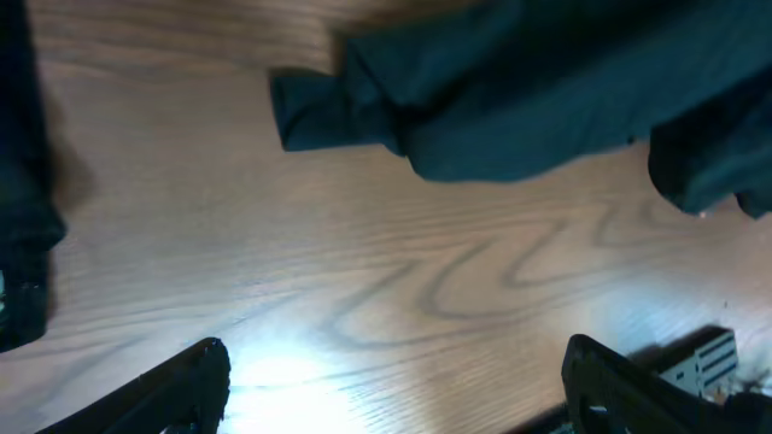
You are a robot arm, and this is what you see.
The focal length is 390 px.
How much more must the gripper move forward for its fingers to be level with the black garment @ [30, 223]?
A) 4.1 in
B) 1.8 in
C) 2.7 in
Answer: A) 4.1 in
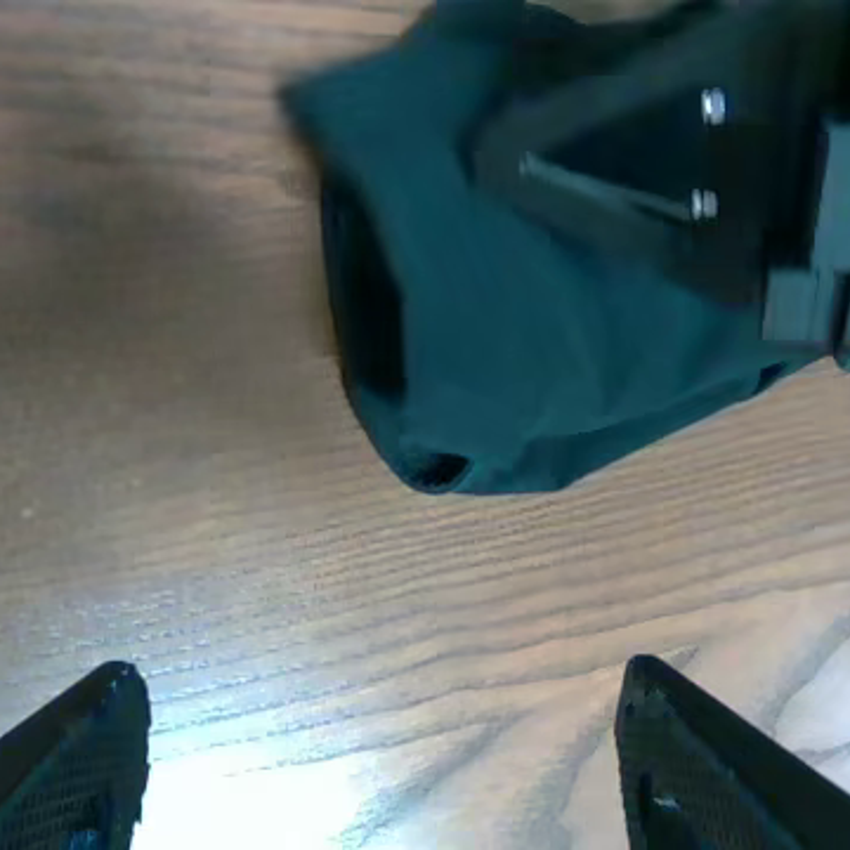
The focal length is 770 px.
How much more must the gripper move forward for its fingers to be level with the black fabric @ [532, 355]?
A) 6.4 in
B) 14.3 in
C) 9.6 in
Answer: A) 6.4 in
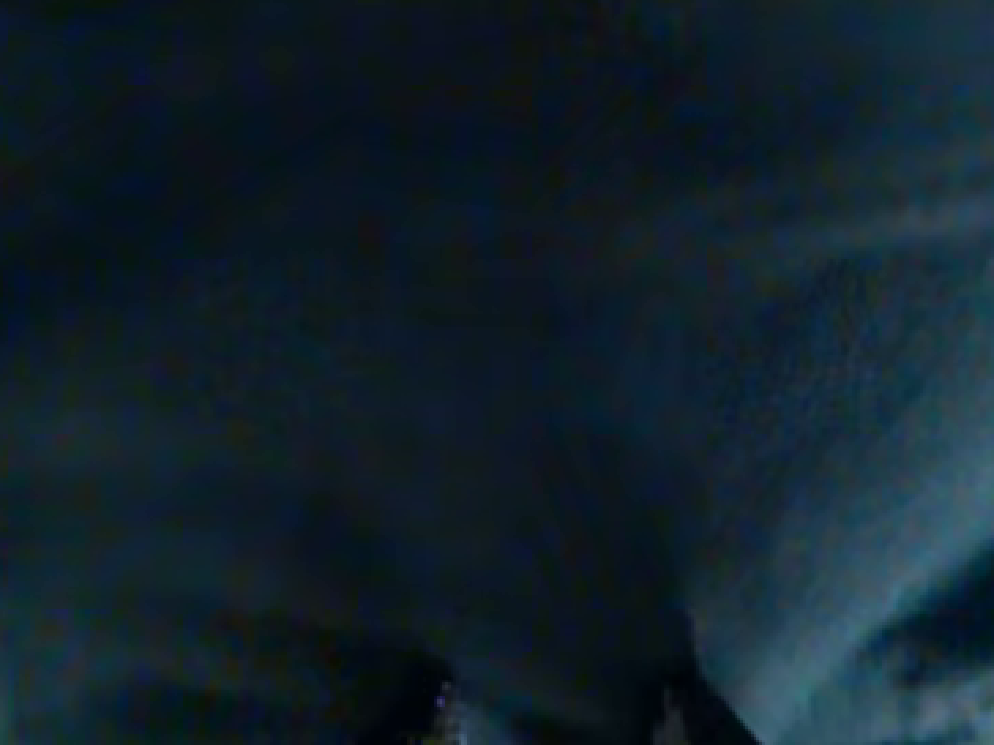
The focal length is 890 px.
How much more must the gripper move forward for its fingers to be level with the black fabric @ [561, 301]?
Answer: 0.3 in.
